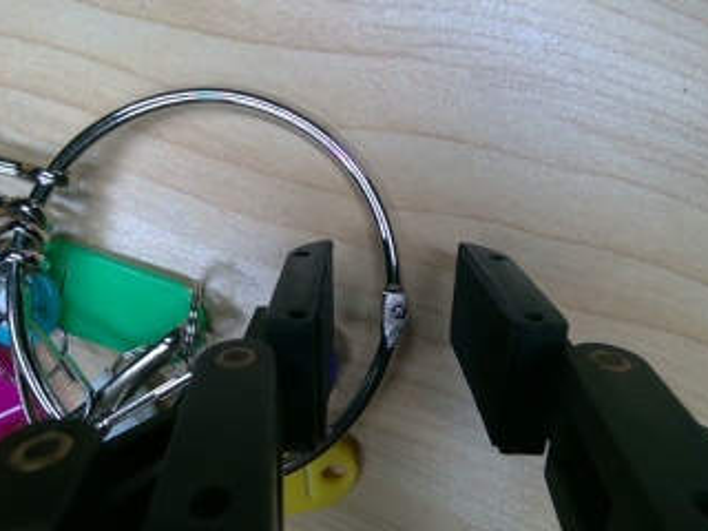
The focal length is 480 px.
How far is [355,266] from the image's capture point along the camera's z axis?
0.371 ft

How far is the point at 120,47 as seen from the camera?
10.6cm

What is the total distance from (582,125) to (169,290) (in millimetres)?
101

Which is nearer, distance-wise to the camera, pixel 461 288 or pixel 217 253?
pixel 461 288

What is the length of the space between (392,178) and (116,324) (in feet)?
0.239

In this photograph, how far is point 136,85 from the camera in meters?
0.107

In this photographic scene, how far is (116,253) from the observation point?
11.4 cm

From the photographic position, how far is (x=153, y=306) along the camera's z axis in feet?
0.369

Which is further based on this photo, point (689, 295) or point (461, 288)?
point (689, 295)

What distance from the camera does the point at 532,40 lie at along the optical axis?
10.3 centimetres

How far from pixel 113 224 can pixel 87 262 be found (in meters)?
0.010

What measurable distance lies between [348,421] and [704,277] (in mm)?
89

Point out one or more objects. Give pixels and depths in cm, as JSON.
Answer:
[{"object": "tabletop", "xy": [605, 133], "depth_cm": 10.6}]

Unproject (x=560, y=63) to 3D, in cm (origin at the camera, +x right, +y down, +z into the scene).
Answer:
(4.5, -4.4, 10.4)

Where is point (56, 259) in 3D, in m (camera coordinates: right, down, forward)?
(-0.069, -0.001, 0.112)

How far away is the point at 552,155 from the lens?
0.107m

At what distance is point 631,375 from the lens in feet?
0.216
